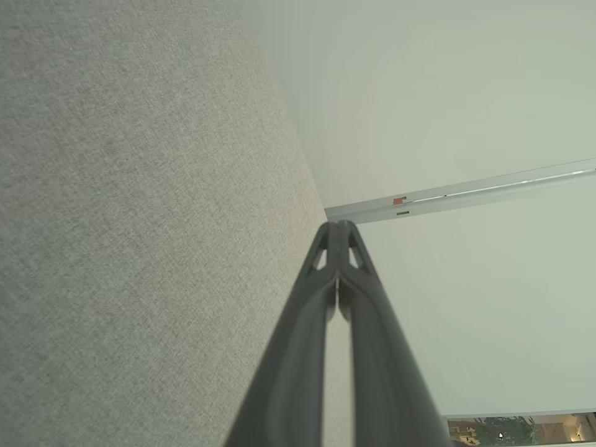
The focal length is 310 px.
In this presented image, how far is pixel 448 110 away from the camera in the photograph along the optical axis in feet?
1.808

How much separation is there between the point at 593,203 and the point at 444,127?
35.5 centimetres

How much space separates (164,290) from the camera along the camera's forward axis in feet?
0.626

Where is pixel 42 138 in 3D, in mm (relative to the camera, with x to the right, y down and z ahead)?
(-116, -39, 143)

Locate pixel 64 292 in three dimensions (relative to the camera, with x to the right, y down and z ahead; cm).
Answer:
(-10.7, 3.2, 14.7)

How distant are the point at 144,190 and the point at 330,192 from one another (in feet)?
1.883

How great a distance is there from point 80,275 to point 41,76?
0.095 metres

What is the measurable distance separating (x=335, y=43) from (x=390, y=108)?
0.537ft

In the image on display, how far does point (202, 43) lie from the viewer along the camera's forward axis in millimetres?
255

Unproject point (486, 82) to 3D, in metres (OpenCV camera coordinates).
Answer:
(0.342, -0.257, 0.509)

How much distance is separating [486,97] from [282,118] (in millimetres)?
406

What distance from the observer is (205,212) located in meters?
0.227

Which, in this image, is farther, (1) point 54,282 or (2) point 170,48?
(2) point 170,48

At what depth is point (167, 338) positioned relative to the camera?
190 mm

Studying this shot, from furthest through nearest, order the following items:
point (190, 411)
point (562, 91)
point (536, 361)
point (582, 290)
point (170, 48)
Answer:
point (536, 361)
point (582, 290)
point (562, 91)
point (170, 48)
point (190, 411)

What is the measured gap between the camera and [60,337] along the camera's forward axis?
0.144m

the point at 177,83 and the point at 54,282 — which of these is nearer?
the point at 54,282

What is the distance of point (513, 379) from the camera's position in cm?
81.6

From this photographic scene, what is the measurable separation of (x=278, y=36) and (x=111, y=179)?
524 mm

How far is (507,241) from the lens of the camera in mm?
643

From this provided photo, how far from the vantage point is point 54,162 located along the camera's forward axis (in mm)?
147

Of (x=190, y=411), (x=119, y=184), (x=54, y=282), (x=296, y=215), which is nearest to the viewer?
(x=54, y=282)

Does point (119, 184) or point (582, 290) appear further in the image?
point (582, 290)
